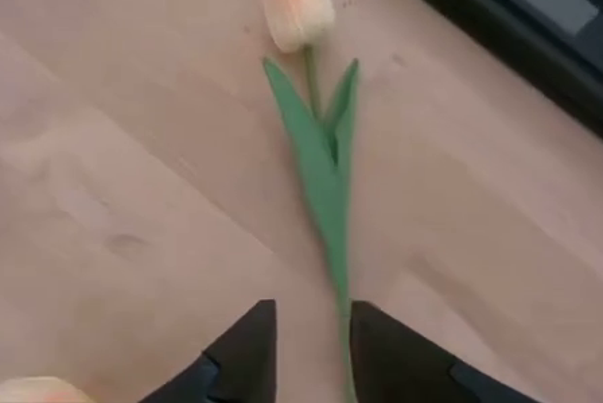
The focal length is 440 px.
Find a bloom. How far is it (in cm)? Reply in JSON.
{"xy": [304, 24], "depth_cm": 20.2}
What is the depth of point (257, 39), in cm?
22.0
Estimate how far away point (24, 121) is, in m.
0.203
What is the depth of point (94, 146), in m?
0.204
